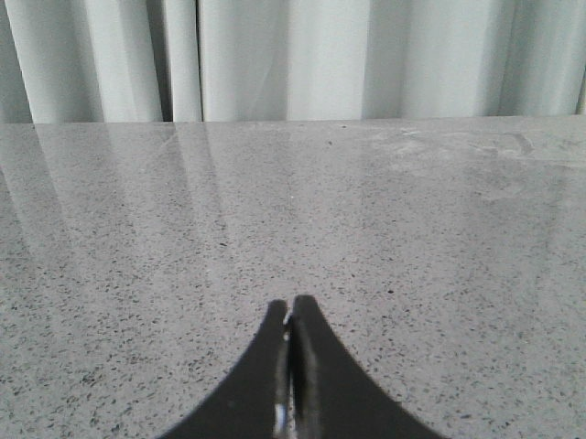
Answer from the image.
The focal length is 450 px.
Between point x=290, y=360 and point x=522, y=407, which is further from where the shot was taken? point x=522, y=407
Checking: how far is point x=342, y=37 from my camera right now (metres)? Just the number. 0.603
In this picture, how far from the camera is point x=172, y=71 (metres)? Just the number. 0.632
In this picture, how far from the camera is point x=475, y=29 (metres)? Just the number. 0.597
